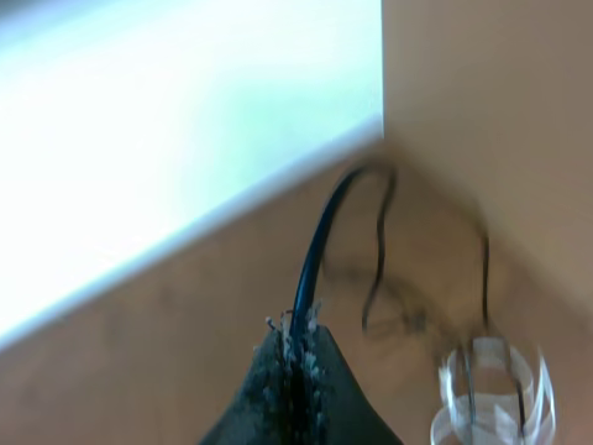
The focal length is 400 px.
In this image, the depth of pixel (x=242, y=140) is roughly fifty-nine centimetres.
Seen from the camera, pixel (x=290, y=258) lies at a depth of fifty-six centimetres.
Of pixel (x=451, y=78) and pixel (x=262, y=366), the one nearer the lens is pixel (x=262, y=366).
The Euclidean distance from pixel (x=290, y=258) to pixel (x=262, y=366) measures forty-eight centimetres.
Checking pixel (x=314, y=103) against pixel (x=206, y=80), the farther from the camera turns out to be pixel (x=314, y=103).
Pixel (x=242, y=140) lies at a distance from pixel (x=451, y=78) of about twenty-nine centimetres.
From the lens, pixel (x=471, y=85) is about forty-seven centimetres away.
The distance from pixel (x=471, y=85) to pixel (x=314, y=103) is twenty-three centimetres.
